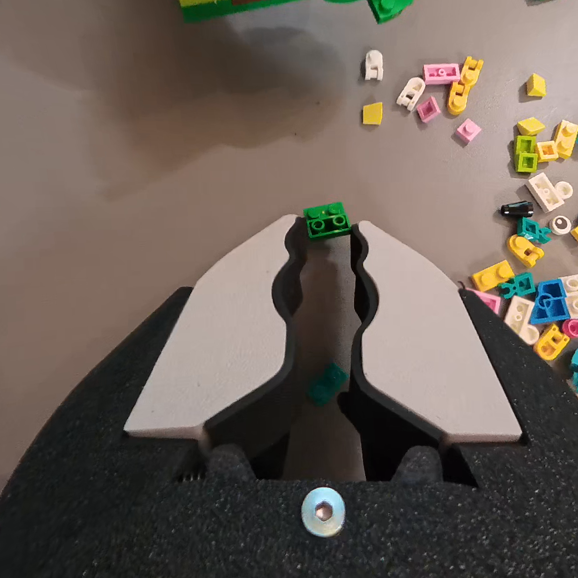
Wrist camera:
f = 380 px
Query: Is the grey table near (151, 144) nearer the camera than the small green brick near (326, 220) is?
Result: no
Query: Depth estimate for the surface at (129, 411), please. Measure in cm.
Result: 7.1
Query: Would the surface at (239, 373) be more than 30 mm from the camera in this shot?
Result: yes
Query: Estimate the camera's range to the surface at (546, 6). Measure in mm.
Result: 160
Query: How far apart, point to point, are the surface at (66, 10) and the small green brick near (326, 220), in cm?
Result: 16.4
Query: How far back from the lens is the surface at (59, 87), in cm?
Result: 17.5
